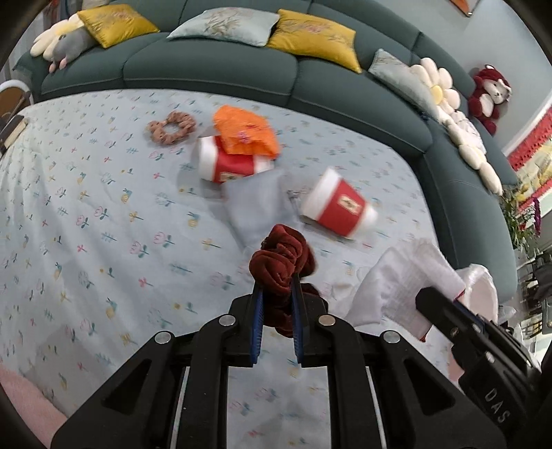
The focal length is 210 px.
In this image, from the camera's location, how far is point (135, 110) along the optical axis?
0.280 metres

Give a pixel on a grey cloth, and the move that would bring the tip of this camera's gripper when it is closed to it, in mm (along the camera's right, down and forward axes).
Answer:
[257,207], offset (-23, -55, 121)

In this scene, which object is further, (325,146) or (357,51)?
(357,51)

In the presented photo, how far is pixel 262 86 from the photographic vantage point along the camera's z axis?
2.088ft

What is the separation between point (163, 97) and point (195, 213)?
272mm

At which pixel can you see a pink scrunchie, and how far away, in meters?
(171,128), 0.280 meters

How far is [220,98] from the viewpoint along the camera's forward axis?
34.6cm

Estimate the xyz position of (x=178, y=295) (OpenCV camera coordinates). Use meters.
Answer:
(-0.096, 0.069, 0.185)

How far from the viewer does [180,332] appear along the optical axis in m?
0.168

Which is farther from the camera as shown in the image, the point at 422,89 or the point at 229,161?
the point at 422,89

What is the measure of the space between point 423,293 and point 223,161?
226 millimetres

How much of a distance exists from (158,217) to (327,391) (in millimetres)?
269

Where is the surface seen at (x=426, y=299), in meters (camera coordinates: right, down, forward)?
(0.093, 0.047, 0.103)

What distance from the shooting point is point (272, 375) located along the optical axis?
170 mm

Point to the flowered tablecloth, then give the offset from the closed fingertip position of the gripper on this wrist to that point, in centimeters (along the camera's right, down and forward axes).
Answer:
(104, 207), offset (-21.1, -5.5, 6.6)

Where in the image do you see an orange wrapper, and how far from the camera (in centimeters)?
(245, 131), 22.4 centimeters

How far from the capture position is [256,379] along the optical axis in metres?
0.165

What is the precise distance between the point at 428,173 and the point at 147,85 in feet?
4.029

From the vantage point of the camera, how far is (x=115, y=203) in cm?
20.4

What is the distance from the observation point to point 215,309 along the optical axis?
0.189m

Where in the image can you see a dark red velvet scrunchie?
[281,261]

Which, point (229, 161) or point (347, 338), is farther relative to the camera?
point (229, 161)
